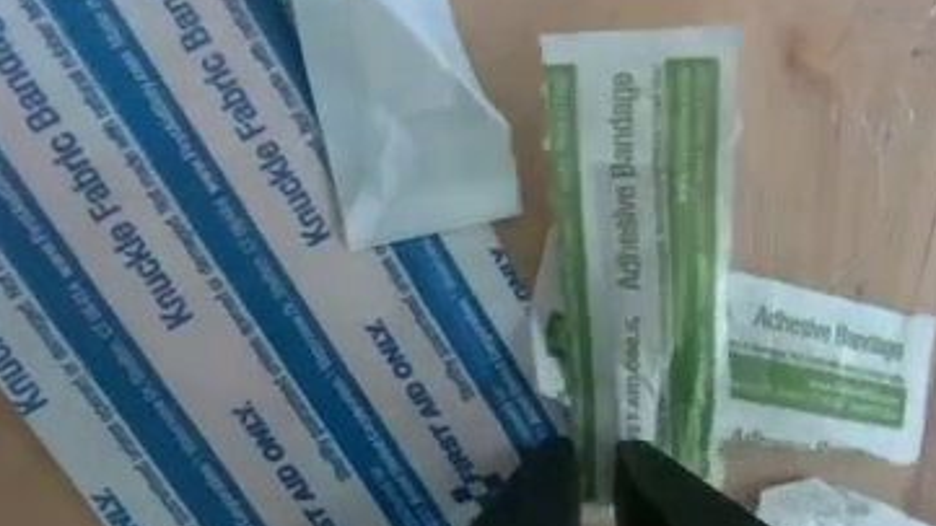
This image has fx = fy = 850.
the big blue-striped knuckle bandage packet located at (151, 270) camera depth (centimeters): 9.0
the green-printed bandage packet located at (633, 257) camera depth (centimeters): 10.5
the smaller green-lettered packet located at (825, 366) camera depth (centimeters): 11.5
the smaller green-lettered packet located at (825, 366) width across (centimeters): 2.1
